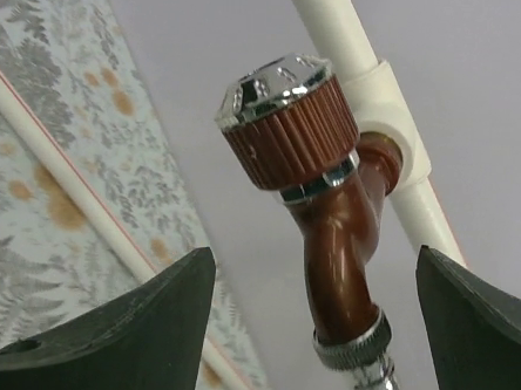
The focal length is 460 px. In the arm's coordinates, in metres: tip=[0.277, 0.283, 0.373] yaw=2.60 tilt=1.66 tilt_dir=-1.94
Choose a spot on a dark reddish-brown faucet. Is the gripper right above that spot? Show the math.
Dark reddish-brown faucet: pixel (284, 120)
Where the gripper would land: (314, 258)
Gap right in the image ≈ -0.046 m
Gap up in the image ≈ 0.004 m
Image right, in the arm's axes = (cos(yaw), sin(yaw)) = (cos(2.60), sin(2.60)) = (-0.857, 0.516)
Image up, in the arm's axes = (-sin(yaw), cos(yaw)) = (-0.516, -0.857)
Move = gap right · image right + gap up · image up = -0.046 · (-0.857, 0.516) + 0.004 · (-0.516, -0.857) = (0.037, -0.027) m
Target = tip + move = (0.277, 0.283) + (0.037, -0.027) = (0.314, 0.256) m
Distance to move = √(0.037² + (-0.027)²) = 0.046 m
Lined up (within 0.02 m)? 0.046 ≥ 0.02, so no
